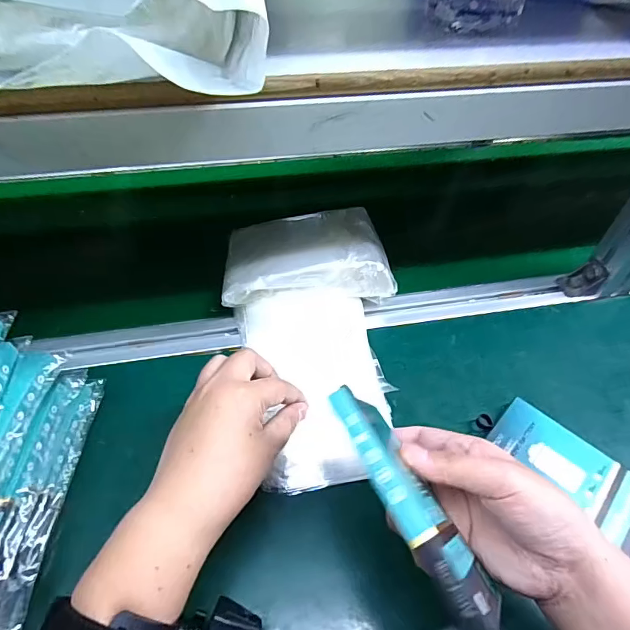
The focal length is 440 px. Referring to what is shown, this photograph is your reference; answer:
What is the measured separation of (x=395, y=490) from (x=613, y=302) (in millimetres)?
411

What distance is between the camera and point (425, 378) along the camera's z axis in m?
0.417

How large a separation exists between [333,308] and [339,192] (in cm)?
53.2

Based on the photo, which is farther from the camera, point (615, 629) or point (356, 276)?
point (356, 276)

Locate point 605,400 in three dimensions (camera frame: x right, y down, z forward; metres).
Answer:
(0.272, 0.080, 0.407)

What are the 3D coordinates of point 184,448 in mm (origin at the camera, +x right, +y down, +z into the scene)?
(-78, 80, 261)

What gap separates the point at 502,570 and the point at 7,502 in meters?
0.308

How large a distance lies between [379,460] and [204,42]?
0.282 m

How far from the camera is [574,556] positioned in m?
0.234

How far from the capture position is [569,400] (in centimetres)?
40.4

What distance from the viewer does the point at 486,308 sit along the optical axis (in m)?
0.483

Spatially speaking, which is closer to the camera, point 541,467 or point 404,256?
point 541,467

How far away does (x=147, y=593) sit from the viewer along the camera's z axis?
0.716ft

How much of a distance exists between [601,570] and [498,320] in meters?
0.273

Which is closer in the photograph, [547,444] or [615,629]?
[615,629]

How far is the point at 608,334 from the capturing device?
0.463 m

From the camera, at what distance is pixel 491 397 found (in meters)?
0.397

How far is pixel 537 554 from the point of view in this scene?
0.788 feet

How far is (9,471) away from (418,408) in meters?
0.312

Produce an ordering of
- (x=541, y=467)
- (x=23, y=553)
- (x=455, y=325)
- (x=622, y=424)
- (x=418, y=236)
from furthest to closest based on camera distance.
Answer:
(x=418, y=236), (x=455, y=325), (x=622, y=424), (x=541, y=467), (x=23, y=553)

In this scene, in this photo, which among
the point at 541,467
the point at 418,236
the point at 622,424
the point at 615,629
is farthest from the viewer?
the point at 418,236

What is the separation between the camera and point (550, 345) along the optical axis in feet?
1.467

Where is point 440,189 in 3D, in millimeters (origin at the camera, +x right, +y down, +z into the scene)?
(240, -241, 836)
